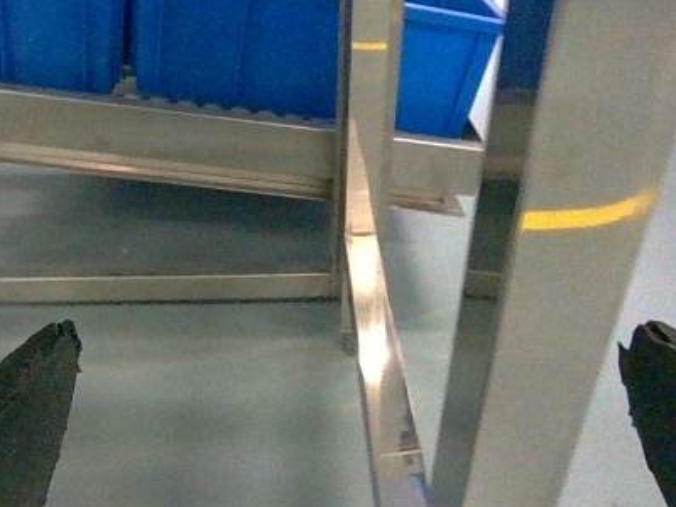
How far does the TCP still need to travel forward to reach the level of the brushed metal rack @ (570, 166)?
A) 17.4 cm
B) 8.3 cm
B) 8.3 cm
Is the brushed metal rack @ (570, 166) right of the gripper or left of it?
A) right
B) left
A) right
